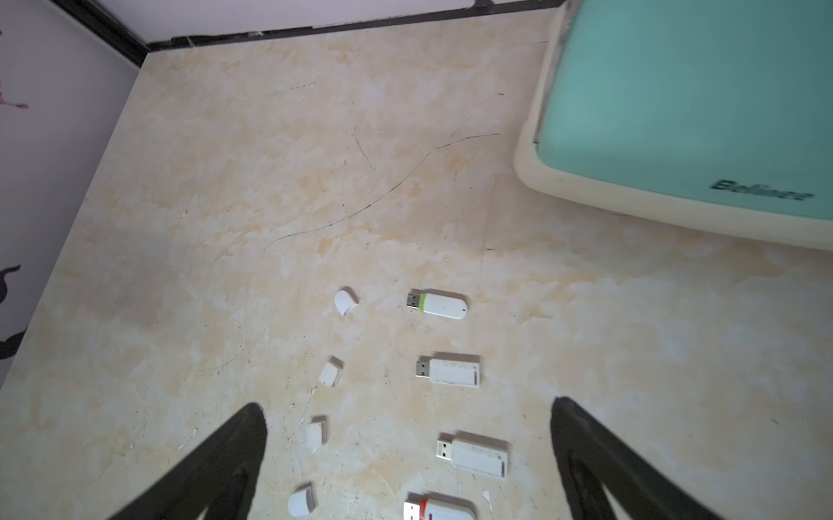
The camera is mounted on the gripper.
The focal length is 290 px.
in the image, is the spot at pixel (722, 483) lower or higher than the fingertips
The spot at pixel (722, 483) is lower in the image.
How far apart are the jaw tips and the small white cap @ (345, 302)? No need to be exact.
0.20 metres in a straight line.
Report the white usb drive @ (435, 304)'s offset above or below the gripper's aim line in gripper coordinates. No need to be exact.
The gripper's vertical error to the white usb drive @ (435, 304), expressed in its own frame, is 0.07 metres down.
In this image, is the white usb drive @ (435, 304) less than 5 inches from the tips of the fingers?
No
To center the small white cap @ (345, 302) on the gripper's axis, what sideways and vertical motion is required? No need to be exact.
Move the gripper 0.06 metres left and 0.08 metres down.
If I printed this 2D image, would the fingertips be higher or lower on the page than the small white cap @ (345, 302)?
The fingertips are lower in the 2D image.
